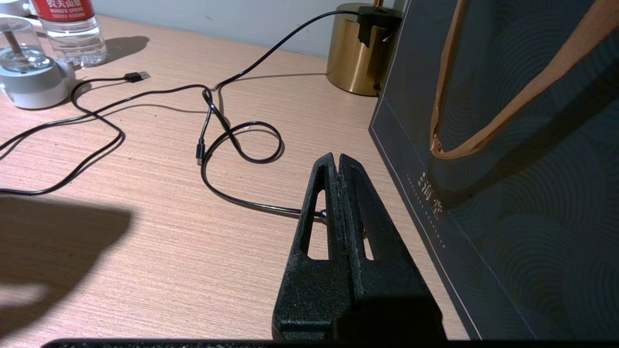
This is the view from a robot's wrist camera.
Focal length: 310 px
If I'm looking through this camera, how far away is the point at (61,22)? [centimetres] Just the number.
40.8

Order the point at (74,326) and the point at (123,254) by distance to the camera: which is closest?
point at (74,326)

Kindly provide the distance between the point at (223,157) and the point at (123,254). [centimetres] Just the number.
14.4

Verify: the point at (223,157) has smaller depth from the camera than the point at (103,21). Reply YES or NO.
YES

